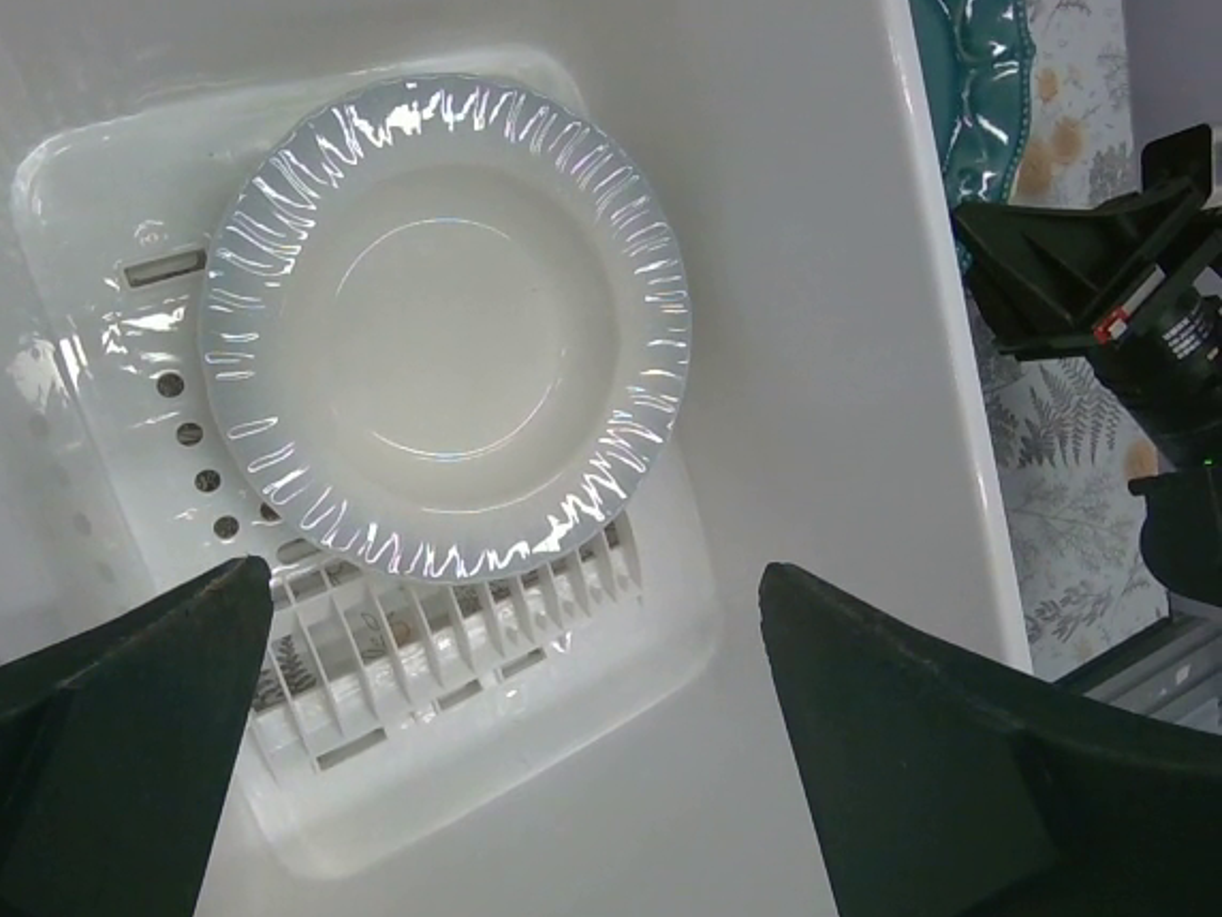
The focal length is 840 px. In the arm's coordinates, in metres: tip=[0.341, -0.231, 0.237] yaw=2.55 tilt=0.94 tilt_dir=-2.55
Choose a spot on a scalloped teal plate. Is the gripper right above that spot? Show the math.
Scalloped teal plate: at (968, 3)
Going straight down, the gripper lands at: (306, 519)
Gap right in the picture ≈ 0.308 m
Gap up in the picture ≈ 0.239 m
Picture right, in the arm's axes = (cos(yaw), sin(yaw)) = (cos(2.55), sin(2.55)) = (-0.830, 0.558)
Picture up, in the arm's axes = (-sin(yaw), cos(yaw)) = (-0.558, -0.830)
Move = gap right · picture right + gap up · picture up = 0.308 · (-0.830, 0.558) + 0.239 · (-0.558, -0.830) = (-0.389, -0.027) m
New position = tip + move = (0.341, -0.231) + (-0.389, -0.027) = (-0.048, -0.258) m
Distance to move = √((-0.389)² + (-0.027)²) = 0.390 m
Lined up (within 0.02 m)? 0.390 ≥ 0.02, so no
